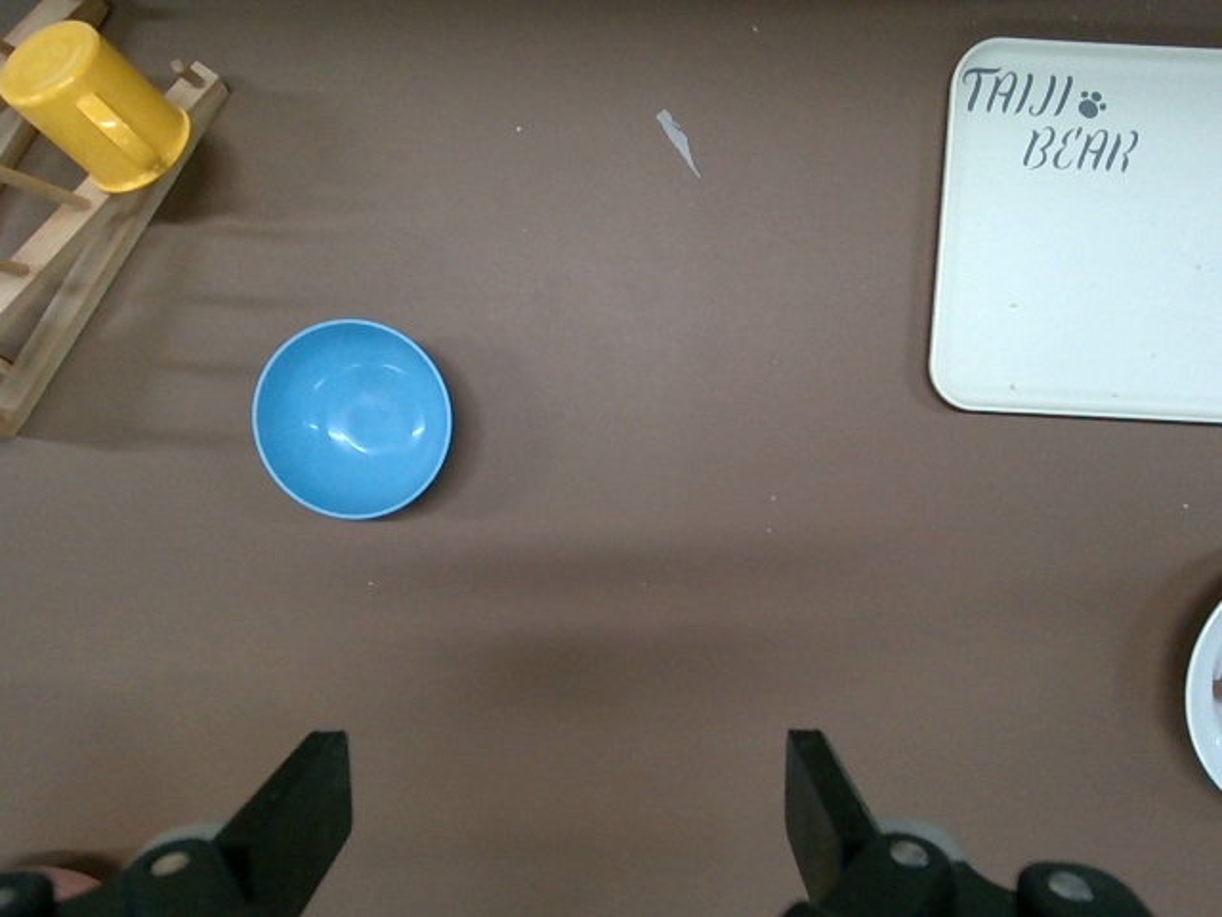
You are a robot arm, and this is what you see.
[request] Determine the physical width of the blue bowl at [350, 415]. Answer in a sentence.
[reply] The width across the blue bowl at [350, 415] works out to 132 millimetres.
[request] The white plate at [1079, 247] is how far from the camera? Answer in a sentence.
[reply] The picture puts the white plate at [1079, 247] at a depth of 541 millimetres.
